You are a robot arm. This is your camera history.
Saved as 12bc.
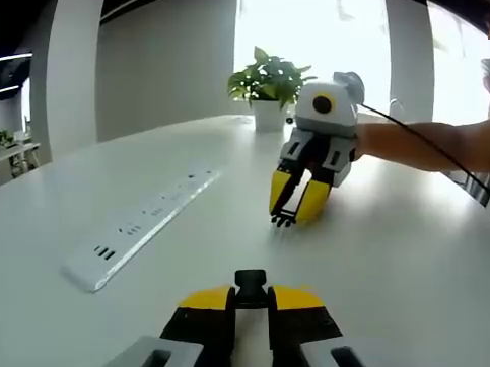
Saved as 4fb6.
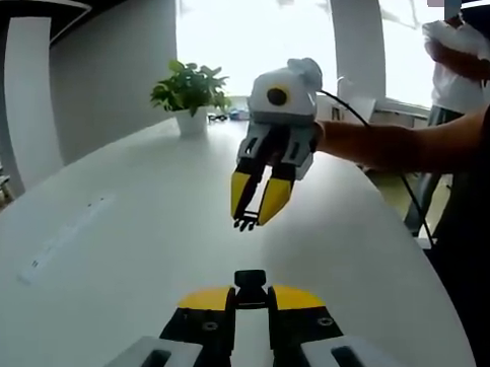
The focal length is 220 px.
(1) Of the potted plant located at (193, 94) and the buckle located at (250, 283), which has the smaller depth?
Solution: buckle
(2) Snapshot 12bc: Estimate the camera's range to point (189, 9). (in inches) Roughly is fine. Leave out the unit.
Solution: 77
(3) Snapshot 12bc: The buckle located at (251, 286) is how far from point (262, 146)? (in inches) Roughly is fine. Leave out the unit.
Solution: 19
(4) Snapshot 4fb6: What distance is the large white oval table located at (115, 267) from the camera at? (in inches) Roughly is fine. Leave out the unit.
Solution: 9
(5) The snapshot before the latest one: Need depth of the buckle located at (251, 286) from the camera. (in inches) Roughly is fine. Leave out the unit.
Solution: 5
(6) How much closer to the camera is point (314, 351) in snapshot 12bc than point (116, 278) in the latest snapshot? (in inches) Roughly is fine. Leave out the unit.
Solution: 7
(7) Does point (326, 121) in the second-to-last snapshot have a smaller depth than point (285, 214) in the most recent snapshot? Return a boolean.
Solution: True
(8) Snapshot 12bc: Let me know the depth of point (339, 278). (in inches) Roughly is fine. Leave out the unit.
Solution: 6
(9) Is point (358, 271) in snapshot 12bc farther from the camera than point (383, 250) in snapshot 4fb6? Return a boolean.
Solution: False
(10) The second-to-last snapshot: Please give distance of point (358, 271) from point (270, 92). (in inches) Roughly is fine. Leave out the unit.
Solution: 29
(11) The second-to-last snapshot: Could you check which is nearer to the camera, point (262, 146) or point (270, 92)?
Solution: point (262, 146)
